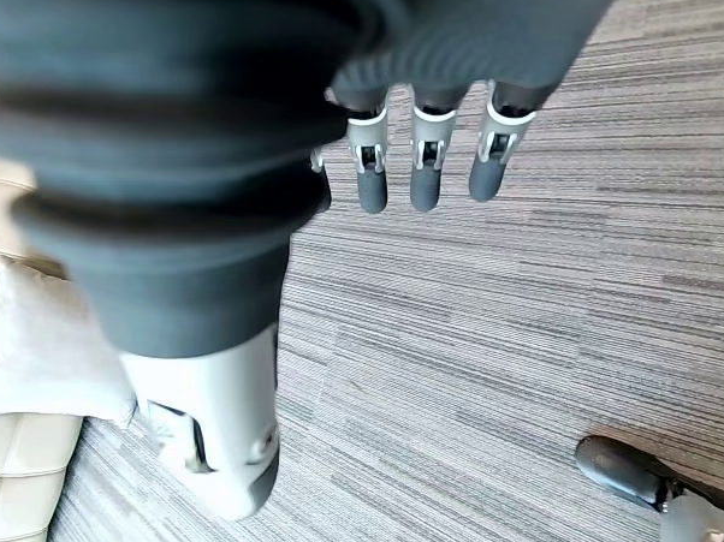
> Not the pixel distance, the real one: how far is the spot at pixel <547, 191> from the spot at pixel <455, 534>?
56.9 cm
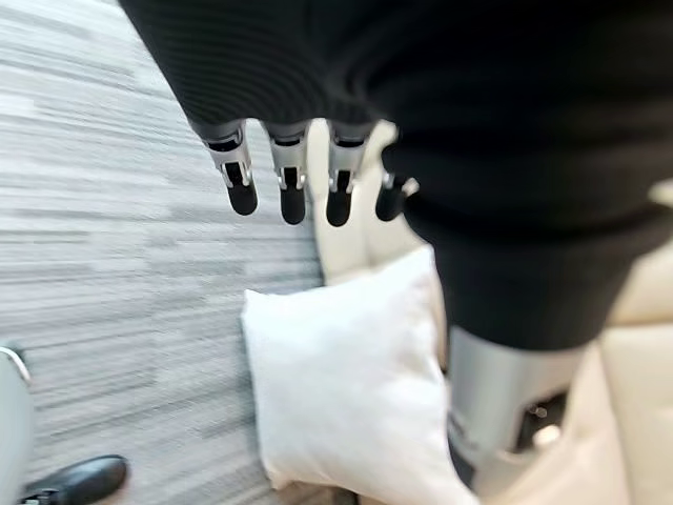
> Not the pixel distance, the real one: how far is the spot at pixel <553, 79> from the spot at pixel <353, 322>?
50.1 cm
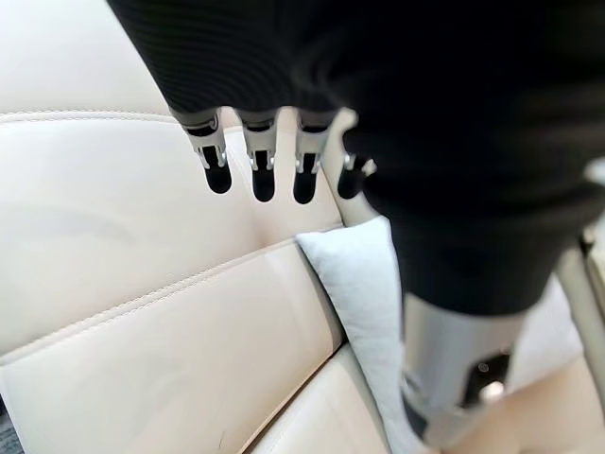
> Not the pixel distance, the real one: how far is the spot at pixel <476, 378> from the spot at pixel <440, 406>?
1.3 cm
